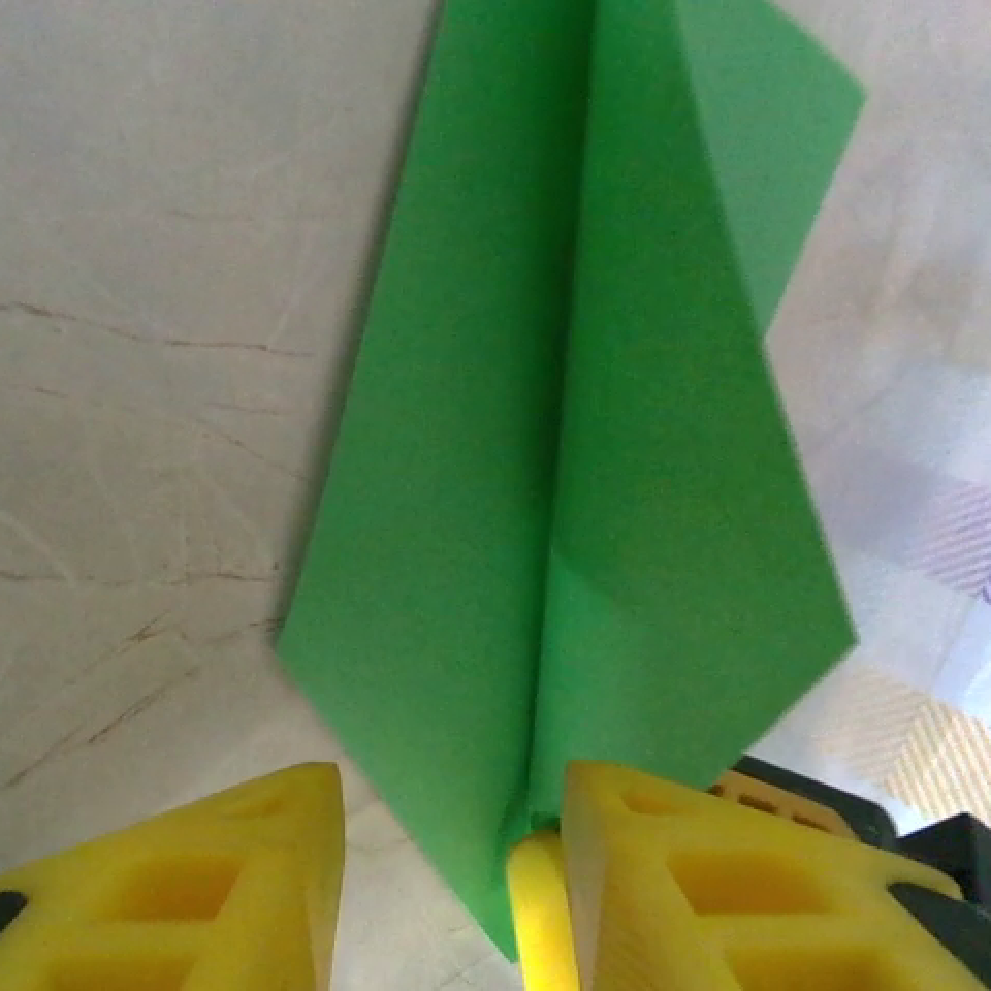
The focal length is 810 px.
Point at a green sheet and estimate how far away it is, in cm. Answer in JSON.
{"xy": [568, 562], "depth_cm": 12.7}
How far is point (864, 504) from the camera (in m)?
0.27
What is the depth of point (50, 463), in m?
0.07
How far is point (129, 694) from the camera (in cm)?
8.8
